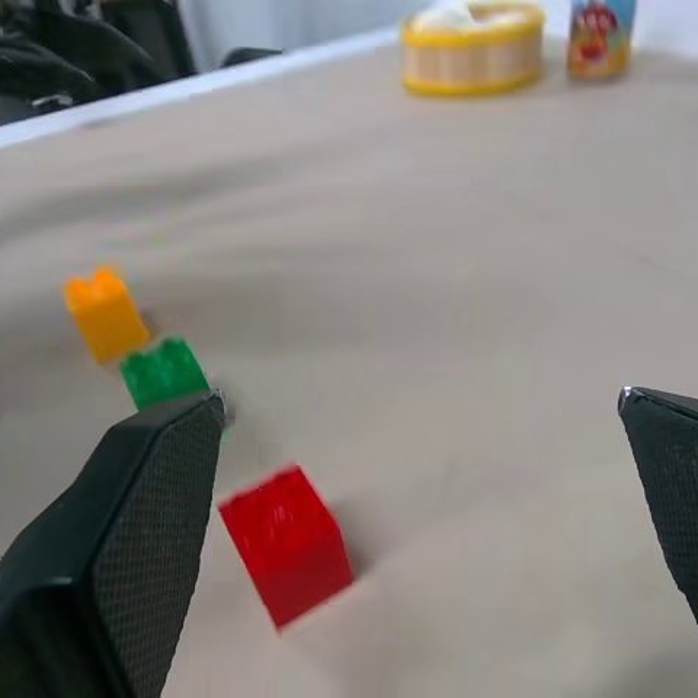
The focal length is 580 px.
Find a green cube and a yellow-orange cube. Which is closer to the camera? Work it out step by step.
Green cube: at (163, 374), depth ≈ 24.5 cm
Yellow-orange cube: at (99, 301), depth ≈ 29.6 cm
Compare the depths: 24.5 < 29.6
Closer to the camera: green cube
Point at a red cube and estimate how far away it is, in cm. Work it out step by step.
Position in the image: (285, 534)
Edge pixels: (246, 568), (335, 519)
Span in the image = √((335 − 246)² + (568 − 519)²) = 102 px
Actual span ≈ 2.9 cm
Distance from the camera = focal length × actual span / span in the image = 580 × 2.9 / 102 = 16.5 cm
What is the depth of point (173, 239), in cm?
42.2
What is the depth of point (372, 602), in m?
0.19
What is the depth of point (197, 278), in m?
0.37
